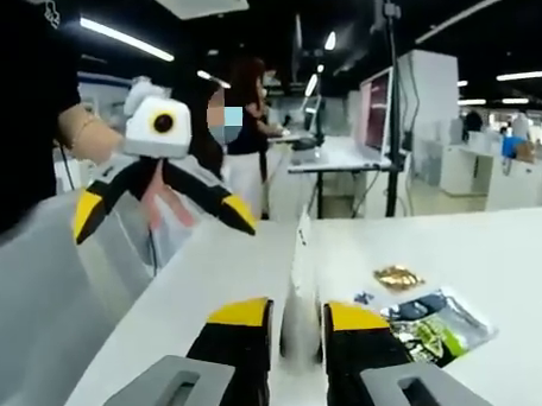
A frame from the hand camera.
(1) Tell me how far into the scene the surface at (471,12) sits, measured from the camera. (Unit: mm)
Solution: About 1751 millimeters
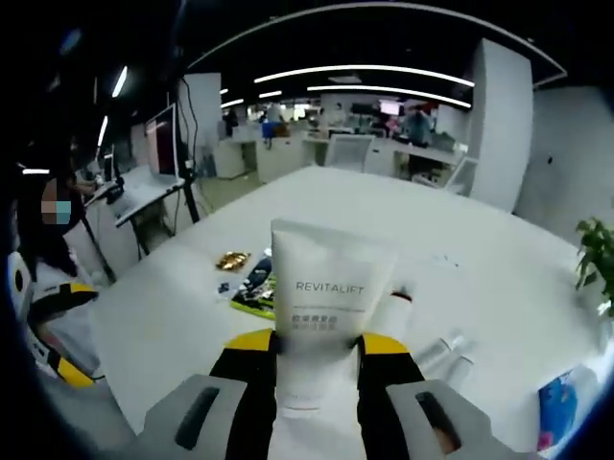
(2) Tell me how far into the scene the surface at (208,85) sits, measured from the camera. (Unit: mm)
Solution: About 3103 millimeters
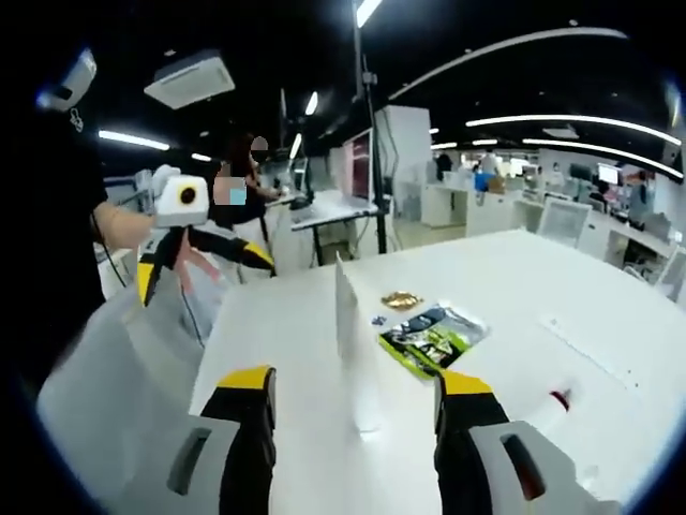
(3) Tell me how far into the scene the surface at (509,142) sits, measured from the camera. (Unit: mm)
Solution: About 4050 millimeters
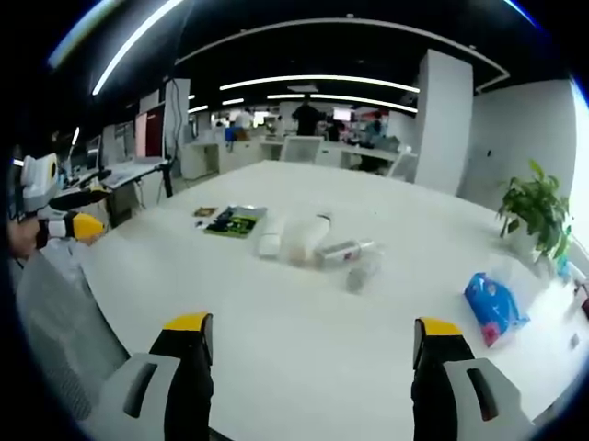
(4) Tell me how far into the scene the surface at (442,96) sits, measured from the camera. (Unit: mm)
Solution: About 1723 millimeters
